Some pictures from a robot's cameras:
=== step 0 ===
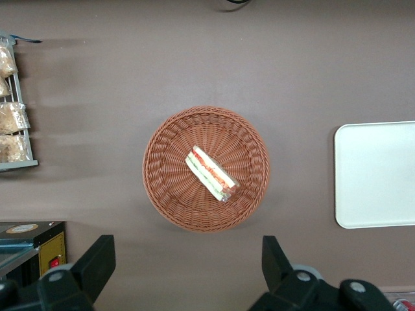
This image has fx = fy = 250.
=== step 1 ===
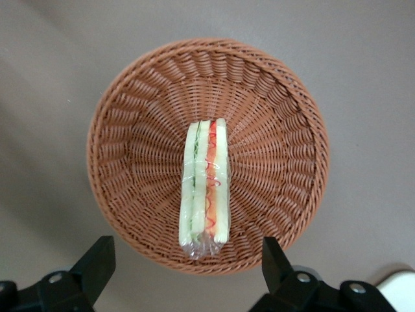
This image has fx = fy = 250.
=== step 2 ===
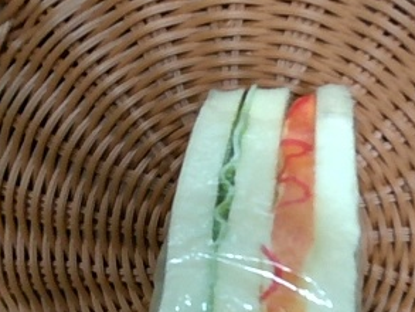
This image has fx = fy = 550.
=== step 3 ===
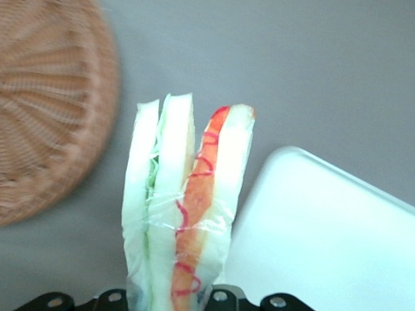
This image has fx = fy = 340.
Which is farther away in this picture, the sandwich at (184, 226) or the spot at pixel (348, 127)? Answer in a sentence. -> In terms of distance to the camera, between the sandwich at (184, 226) and the spot at pixel (348, 127) the larger belongs to the spot at pixel (348, 127).
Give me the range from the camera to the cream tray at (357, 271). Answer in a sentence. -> The range from the camera to the cream tray at (357, 271) is 42.2 cm.
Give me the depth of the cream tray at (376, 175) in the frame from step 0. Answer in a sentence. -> The scene depth at the cream tray at (376, 175) in the frame from step 0 is 63.1 cm.
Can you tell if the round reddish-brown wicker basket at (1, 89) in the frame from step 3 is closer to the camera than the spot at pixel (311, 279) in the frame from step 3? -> yes
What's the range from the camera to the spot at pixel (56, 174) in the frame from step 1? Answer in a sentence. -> Measured from the camera, the spot at pixel (56, 174) in the frame from step 1 is 37.1 cm away.
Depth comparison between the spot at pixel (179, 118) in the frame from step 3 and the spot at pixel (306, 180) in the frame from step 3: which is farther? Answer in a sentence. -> Of the pair the spot at pixel (179, 118) in the frame from step 3 and the spot at pixel (306, 180) in the frame from step 3, the one farther out is the spot at pixel (306, 180) in the frame from step 3.
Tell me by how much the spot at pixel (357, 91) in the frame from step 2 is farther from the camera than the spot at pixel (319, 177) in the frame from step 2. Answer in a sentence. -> The spot at pixel (357, 91) in the frame from step 2 is farther from the camera than the spot at pixel (319, 177) in the frame from step 2 by 3.8 cm.
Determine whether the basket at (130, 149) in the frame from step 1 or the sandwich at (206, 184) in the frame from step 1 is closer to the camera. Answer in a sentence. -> In the depth comparison of the basket at (130, 149) in the frame from step 1 and the sandwich at (206, 184) in the frame from step 1, the closer one is the sandwich.
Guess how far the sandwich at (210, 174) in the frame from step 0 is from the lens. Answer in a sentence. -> The z-distance from the camera to the sandwich at (210, 174) in the frame from step 0 is 54.3 cm.
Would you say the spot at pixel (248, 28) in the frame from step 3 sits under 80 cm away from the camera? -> yes
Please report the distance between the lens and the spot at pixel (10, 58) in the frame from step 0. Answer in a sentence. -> In camera coordinates, the spot at pixel (10, 58) in the frame from step 0 has a depth of 56.9 cm.
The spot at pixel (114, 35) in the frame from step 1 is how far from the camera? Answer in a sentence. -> The range from the camera to the spot at pixel (114, 35) in the frame from step 1 is 32.7 cm.
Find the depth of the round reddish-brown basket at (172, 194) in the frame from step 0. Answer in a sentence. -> The z-distance from the camera to the round reddish-brown basket at (172, 194) in the frame from step 0 is 62.7 cm.
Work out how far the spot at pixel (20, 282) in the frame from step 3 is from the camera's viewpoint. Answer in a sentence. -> The spot at pixel (20, 282) in the frame from step 3 has a depth from the camera of 38.0 cm.
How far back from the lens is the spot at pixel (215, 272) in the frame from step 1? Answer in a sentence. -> In camera coordinates, the spot at pixel (215, 272) in the frame from step 1 has a depth of 33.1 cm.
